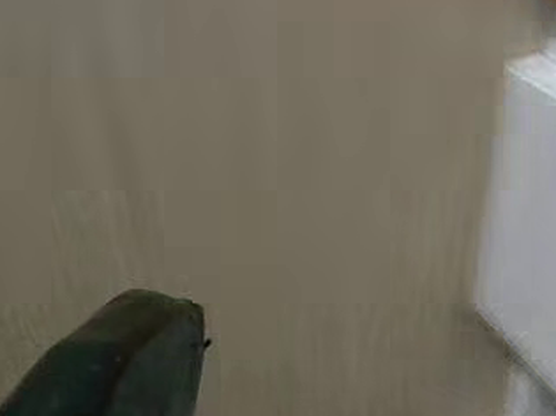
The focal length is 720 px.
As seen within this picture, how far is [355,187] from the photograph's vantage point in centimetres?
30.1

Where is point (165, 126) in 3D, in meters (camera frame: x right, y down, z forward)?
(-0.037, -0.027, 0.253)

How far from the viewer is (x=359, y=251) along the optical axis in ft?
1.05

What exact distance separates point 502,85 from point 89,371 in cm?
26.2

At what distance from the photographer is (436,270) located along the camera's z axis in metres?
0.34

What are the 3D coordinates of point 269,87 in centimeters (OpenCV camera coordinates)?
(-0.2, -4.2, 26.3)

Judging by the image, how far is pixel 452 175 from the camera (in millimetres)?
318

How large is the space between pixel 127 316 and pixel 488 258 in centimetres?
29.3

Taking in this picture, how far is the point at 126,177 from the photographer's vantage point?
257mm

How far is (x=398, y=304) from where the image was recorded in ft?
1.12

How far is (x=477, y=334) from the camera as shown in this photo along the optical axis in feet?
1.24

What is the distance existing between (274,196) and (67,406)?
21.8cm

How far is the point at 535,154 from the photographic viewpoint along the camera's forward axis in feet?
1.04

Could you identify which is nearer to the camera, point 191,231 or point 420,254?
point 191,231

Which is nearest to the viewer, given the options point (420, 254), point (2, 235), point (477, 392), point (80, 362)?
point (80, 362)

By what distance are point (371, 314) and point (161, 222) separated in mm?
120

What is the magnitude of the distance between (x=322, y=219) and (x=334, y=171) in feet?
0.07

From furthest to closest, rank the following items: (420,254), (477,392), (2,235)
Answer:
(477,392)
(420,254)
(2,235)

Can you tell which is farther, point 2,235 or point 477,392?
point 477,392

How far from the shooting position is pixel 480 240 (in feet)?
1.12

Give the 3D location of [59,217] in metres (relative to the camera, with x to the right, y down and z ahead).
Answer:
(-0.072, 0.004, 0.255)

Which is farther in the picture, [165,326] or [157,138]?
[157,138]

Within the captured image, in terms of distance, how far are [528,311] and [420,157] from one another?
11.5 centimetres
